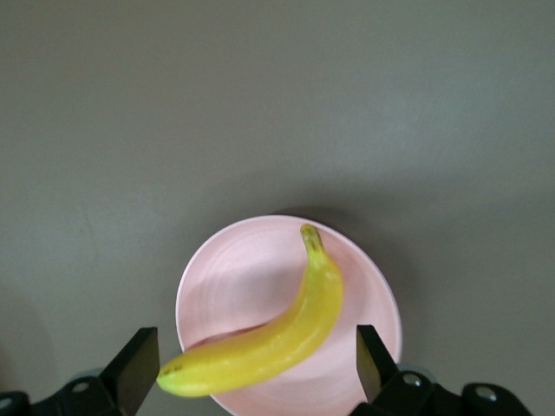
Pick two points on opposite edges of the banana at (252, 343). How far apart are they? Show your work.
Real size ≈ 16.1 cm
Edge pixels: (202, 395), (334, 262)
Size in the image = √((334 − 202)² + (395 − 262)²) = 187 px
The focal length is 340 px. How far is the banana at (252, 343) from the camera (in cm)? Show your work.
Distance = focal length × real size ÷ size in the image = 340 × 16.1 ÷ 187 = 29.3 cm
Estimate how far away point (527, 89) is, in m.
0.247
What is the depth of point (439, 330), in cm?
28.0
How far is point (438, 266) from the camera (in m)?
0.275
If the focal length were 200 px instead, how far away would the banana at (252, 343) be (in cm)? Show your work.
Distance = focal length × real size ÷ size in the image = 200 × 16.1 ÷ 187 = 17.2 cm
